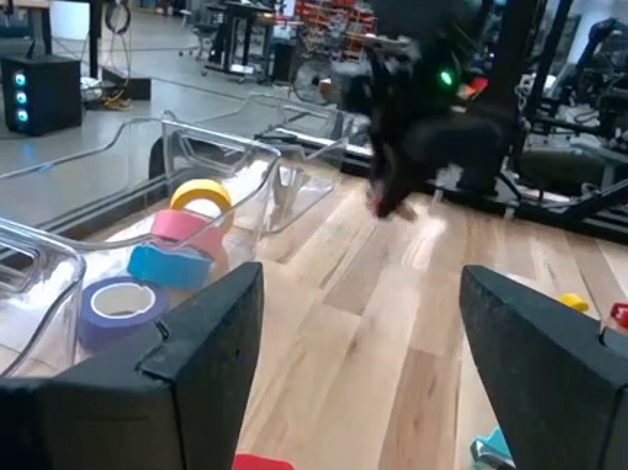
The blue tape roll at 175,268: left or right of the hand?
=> left
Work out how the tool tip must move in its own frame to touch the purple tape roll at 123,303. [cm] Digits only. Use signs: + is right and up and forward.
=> (-15.2, -11.9, 19.4)
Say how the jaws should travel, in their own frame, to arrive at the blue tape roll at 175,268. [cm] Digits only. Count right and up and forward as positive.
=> (-12.5, -11.0, 23.2)
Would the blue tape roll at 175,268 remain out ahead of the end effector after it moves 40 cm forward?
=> No
